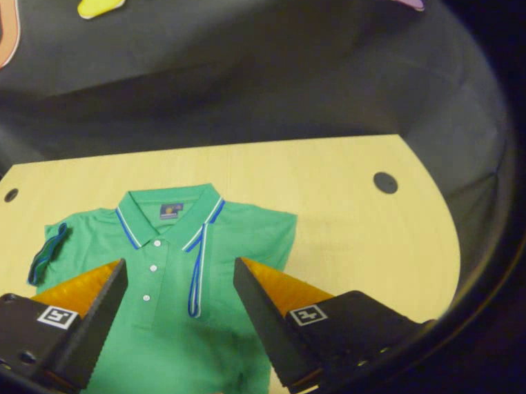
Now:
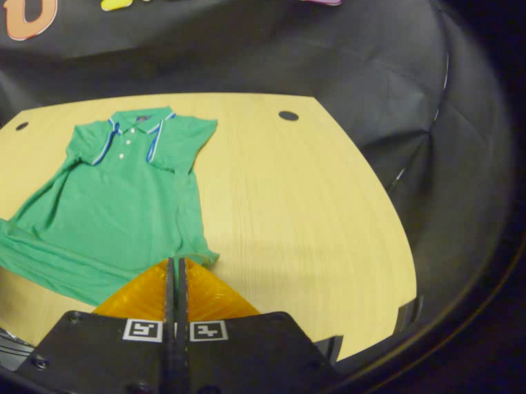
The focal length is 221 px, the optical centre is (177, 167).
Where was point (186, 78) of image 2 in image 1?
[232, 117]
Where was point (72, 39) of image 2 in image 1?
[50, 68]
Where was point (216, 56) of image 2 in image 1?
[278, 83]
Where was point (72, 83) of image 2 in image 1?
[66, 128]
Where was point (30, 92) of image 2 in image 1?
[22, 138]
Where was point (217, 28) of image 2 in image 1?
[278, 35]
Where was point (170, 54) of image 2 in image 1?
[203, 81]
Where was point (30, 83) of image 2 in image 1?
[17, 126]
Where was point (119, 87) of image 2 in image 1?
[132, 133]
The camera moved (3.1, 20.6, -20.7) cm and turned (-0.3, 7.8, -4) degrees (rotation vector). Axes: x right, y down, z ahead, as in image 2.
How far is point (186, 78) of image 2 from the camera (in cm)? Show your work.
Same point in image 1: (232, 117)
Lens distortion: too large to triangulate
Depth ≈ 63.6 cm
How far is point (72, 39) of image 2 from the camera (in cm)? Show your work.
Same point in image 1: (50, 68)
Lens distortion: too large to triangulate
Depth ≈ 55.1 cm
